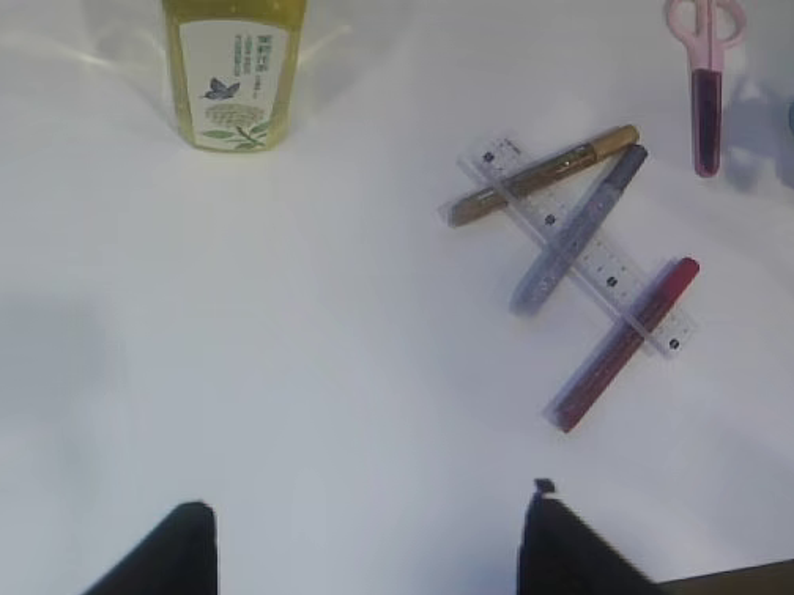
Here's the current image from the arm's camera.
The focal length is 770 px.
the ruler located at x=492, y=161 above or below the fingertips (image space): above
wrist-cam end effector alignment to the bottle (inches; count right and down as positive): [-2.1, -2.9]
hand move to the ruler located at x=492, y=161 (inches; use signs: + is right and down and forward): [2.9, -0.6, 14.0]
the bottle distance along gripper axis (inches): 9.5
